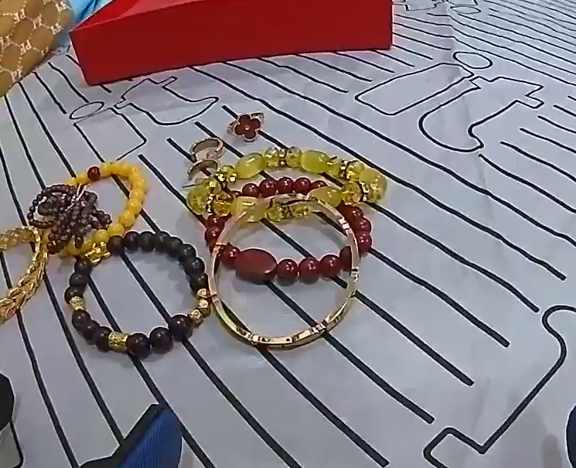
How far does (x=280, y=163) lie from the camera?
0.727ft

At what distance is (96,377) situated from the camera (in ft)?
0.51

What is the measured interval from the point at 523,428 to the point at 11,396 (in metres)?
0.17

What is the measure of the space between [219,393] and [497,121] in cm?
18.6

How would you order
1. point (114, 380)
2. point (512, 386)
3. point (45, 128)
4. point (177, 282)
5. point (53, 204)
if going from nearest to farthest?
point (512, 386)
point (114, 380)
point (177, 282)
point (53, 204)
point (45, 128)

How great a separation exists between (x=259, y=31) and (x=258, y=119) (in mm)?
104

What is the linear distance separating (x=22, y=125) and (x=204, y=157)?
195 millimetres

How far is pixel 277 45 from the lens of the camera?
0.31 m

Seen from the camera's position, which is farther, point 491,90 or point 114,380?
point 491,90

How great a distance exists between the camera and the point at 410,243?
17.5 centimetres

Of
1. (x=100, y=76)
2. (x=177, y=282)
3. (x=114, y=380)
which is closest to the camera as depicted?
(x=114, y=380)

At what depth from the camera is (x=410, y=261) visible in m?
0.17

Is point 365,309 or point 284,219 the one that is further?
point 284,219

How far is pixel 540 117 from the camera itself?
8.81 inches

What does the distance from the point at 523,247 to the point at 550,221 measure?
0.02m

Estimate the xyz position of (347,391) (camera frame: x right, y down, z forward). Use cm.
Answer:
(1.7, 4.6, 13.5)

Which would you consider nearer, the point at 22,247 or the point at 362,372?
the point at 362,372

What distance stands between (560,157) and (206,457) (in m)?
0.20

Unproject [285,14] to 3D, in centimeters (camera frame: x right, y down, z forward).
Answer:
(-0.6, -14.6, 29.6)

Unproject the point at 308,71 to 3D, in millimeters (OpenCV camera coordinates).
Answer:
(10, -103, 292)

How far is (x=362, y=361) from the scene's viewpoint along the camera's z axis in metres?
0.14

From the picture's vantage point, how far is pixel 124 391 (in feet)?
0.49

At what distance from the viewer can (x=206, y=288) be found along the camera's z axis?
6.70 inches
